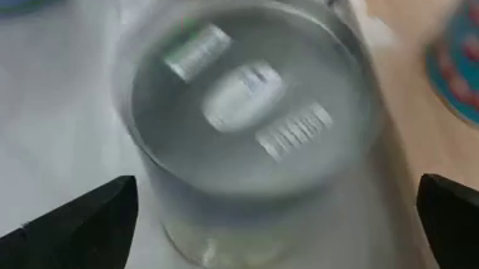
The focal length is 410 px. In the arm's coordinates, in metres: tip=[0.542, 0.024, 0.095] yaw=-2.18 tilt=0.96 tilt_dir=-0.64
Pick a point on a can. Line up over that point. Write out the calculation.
Can: at (250, 119)
Where the gripper would land: (287, 199)
Error right in the image ≈ -0.010 m
Error up in the image ≈ 0.018 m
Image right, in the arm's axes = (cos(yaw), sin(yaw)) = (cos(-2.18), sin(-2.18)) = (-0.572, -0.820)
Image up, in the arm's axes = (-sin(yaw), cos(yaw)) = (0.820, -0.572)
Move = error right × image right + error up × image up = -0.010 × (-0.572, -0.820) + 0.018 × (0.820, -0.572) = (0.020, -0.002) m
New position = tip + move = (0.542, 0.024) + (0.020, -0.002) = (0.562, 0.022) m
Length of the move = √(0.020² + (-0.002)²) = 0.02010 m
Lined up before moving (within 0.02 m)? 0.02010 ≥ 0.02, so no
